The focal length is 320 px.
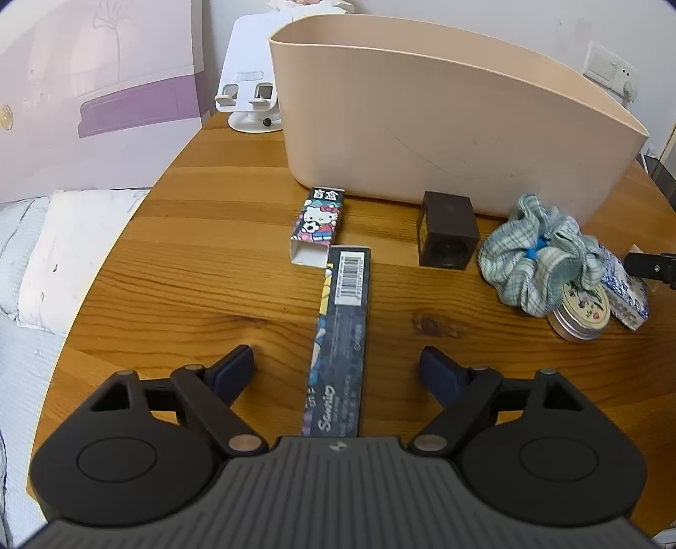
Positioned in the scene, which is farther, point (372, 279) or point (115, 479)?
point (372, 279)

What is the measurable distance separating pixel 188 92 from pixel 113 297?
48.9 cm

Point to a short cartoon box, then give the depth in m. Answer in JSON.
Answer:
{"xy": [317, 225], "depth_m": 0.192}

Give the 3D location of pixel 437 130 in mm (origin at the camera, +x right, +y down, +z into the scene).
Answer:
(55, -79, 153)

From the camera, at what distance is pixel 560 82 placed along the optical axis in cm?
23.5

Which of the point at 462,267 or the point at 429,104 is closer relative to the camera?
the point at 429,104

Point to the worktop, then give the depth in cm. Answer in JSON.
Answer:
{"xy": [189, 261], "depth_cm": 20.7}

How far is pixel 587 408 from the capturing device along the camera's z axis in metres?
0.06

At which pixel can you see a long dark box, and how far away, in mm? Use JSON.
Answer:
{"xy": [340, 338], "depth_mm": 147}

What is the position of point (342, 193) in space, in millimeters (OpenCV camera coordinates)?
(3, -55, 207)

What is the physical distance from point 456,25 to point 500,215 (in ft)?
1.60

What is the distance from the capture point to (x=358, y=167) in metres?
0.19

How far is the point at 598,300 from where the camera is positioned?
150 mm

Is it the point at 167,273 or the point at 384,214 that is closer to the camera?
the point at 167,273

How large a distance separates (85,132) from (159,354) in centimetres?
75.3

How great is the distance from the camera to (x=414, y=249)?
8.48 inches

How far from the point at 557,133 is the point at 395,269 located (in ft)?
0.45

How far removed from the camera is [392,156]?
0.576ft

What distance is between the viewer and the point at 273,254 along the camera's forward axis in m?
0.21

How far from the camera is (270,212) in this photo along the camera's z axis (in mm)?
237
